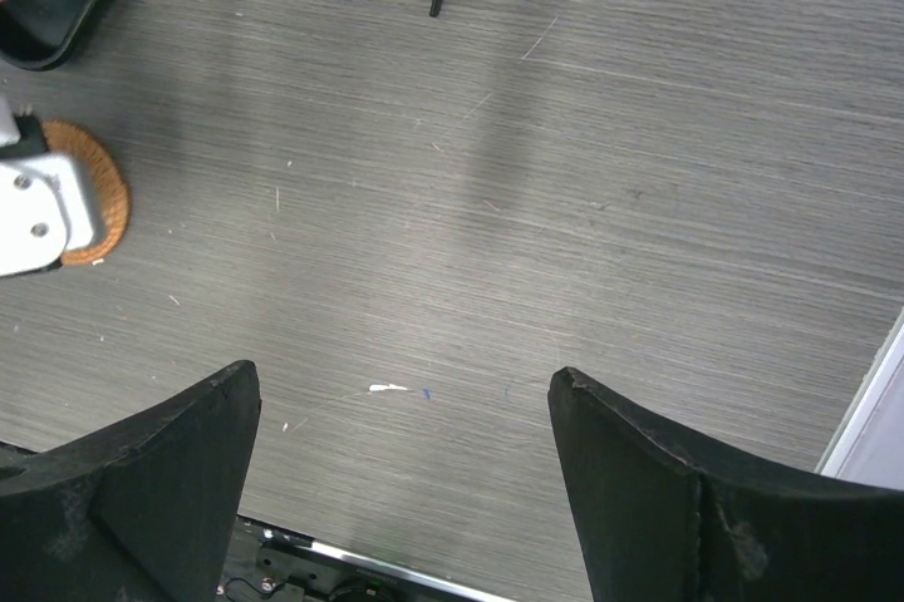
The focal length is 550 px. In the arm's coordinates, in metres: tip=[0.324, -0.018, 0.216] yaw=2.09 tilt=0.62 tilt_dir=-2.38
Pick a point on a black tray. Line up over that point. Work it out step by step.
Black tray: pixel (34, 30)
Going straight down, the gripper lands at: (462, 248)
Error right in the picture ≈ -0.278 m
Error up in the picture ≈ 0.137 m
Picture right, in the arm's axes = (cos(yaw), sin(yaw)) = (cos(2.09), sin(2.09)) = (-0.496, 0.868)
Picture up, in the arm's axes = (-sin(yaw), cos(yaw)) = (-0.868, -0.496)
Move = error right * picture right + error up * picture up = -0.278 * (-0.496, 0.868) + 0.137 * (-0.868, -0.496) = (0.019, -0.309) m
New position = tip + move = (0.324, -0.018) + (0.019, -0.309) = (0.343, -0.327) m
Length of the move = sqrt(0.019^2 + (-0.309)^2) = 0.310 m
Lined up already (within 0.02 m)? 0.310 >= 0.02, so no
